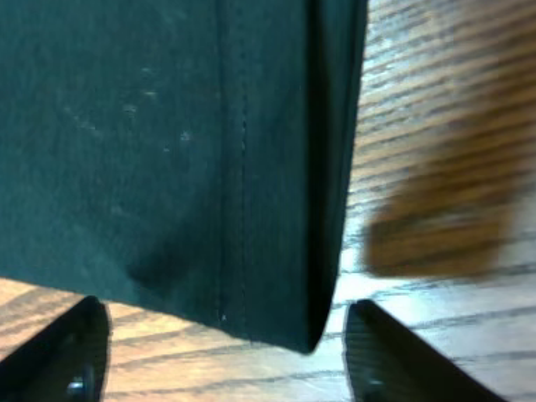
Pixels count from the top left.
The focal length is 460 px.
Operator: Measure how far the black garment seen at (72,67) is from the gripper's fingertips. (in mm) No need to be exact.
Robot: Roughly 68 mm.
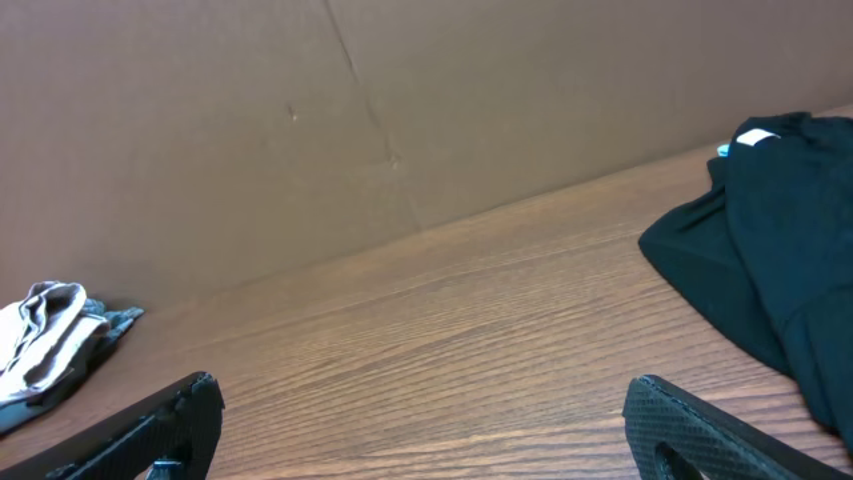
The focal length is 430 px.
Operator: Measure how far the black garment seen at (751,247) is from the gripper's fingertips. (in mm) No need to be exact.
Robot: Roughly 371 mm.
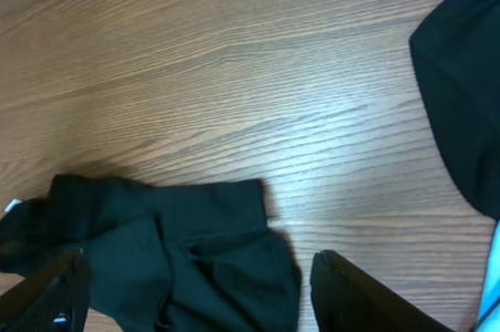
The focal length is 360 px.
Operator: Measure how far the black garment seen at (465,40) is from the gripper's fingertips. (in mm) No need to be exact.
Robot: Roughly 395 mm.
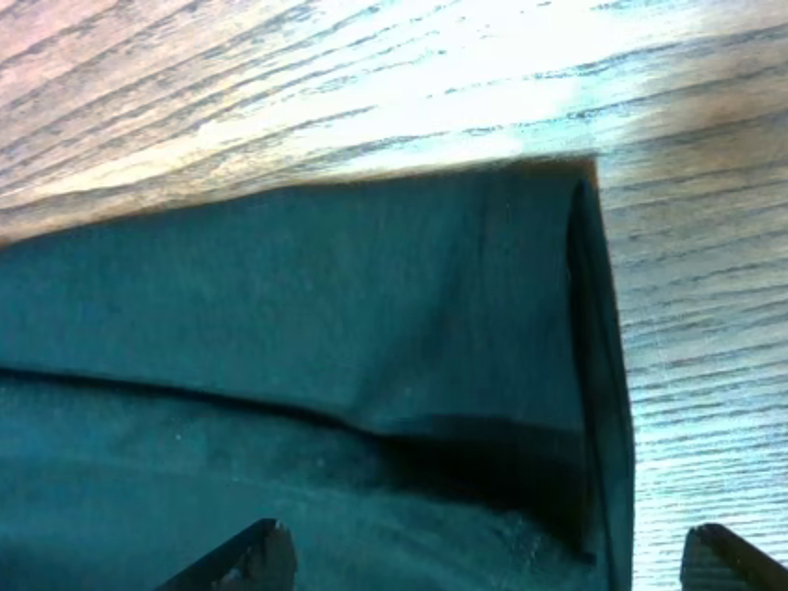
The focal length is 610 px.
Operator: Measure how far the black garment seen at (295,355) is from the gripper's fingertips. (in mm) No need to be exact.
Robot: Roughly 91 mm.
